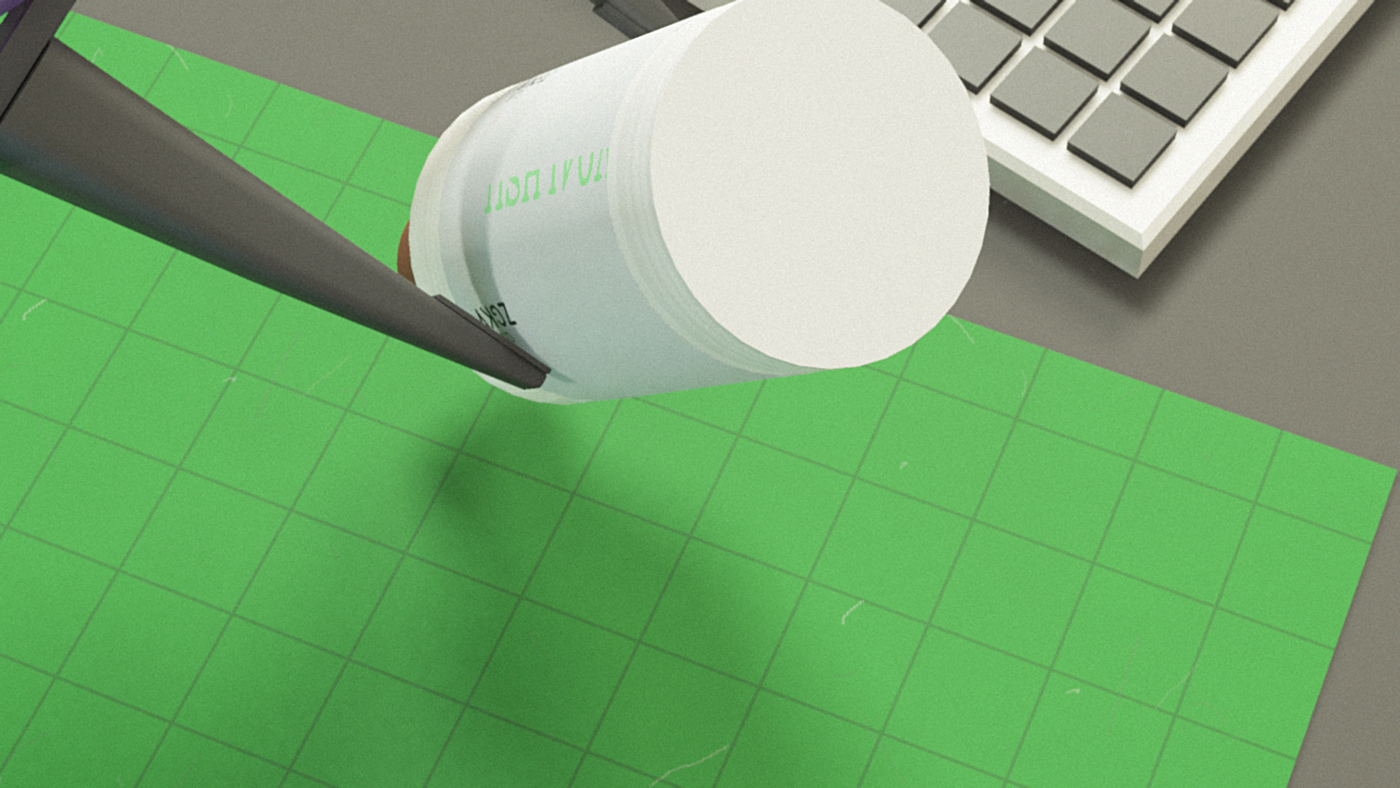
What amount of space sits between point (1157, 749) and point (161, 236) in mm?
207

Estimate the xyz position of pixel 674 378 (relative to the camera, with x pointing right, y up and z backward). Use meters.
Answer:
(-0.004, 0.002, -0.489)

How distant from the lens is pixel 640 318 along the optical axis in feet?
1.54

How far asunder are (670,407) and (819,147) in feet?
0.49

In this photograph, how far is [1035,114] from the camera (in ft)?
2.03

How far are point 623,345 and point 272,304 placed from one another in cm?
15.2

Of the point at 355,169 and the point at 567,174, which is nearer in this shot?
the point at 567,174

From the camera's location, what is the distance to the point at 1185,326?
61.1 centimetres

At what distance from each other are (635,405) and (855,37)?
0.15 metres

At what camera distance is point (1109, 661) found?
0.57m

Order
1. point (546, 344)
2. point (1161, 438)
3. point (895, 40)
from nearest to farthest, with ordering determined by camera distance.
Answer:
1. point (895, 40)
2. point (546, 344)
3. point (1161, 438)

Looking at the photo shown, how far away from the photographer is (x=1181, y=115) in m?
0.62

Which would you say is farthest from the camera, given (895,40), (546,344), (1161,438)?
(1161,438)

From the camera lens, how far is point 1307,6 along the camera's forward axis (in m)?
0.64

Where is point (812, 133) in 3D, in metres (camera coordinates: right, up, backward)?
(0.017, 0.039, -0.459)

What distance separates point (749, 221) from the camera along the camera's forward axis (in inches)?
17.84

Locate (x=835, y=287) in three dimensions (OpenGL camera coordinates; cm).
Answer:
(2.0, 1.6, -45.9)

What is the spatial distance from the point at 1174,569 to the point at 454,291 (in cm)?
15.4

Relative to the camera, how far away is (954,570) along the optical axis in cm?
58.2

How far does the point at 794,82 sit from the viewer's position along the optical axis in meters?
0.46

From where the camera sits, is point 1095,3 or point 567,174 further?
point 1095,3

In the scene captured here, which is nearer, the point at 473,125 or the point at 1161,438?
the point at 473,125

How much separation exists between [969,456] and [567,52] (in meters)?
0.13
